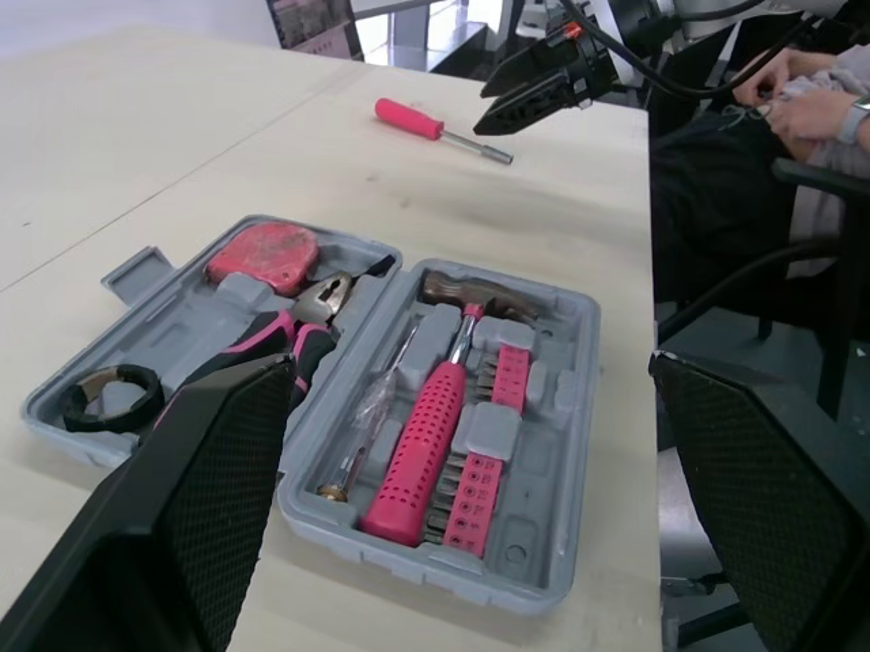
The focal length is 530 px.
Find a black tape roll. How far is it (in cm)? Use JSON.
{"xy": [83, 393], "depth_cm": 25.3}
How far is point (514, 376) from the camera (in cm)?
27.6
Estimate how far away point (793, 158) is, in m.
0.813
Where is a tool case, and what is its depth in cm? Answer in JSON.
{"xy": [182, 318], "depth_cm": 30.3}
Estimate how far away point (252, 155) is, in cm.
50.9
